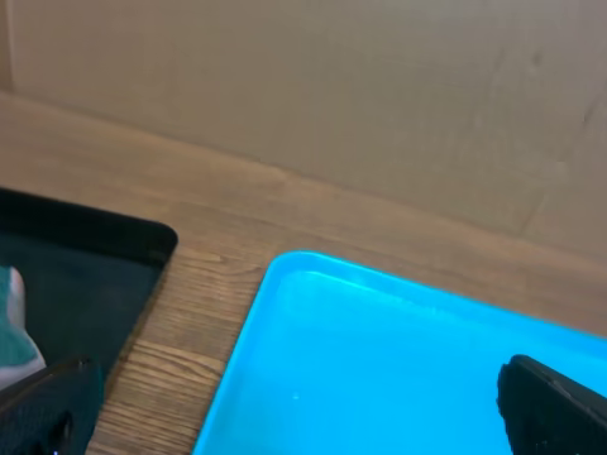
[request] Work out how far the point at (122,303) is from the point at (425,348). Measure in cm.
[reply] approx 25.3 centimetres
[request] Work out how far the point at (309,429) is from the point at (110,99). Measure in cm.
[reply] approx 55.4 centimetres
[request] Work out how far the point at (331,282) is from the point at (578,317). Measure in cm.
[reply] approx 30.0 centimetres
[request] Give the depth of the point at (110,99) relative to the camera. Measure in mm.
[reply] It's 608 millimetres away.
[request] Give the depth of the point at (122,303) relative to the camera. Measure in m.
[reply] It's 0.311 metres away.
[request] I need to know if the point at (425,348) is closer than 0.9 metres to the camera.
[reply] Yep.
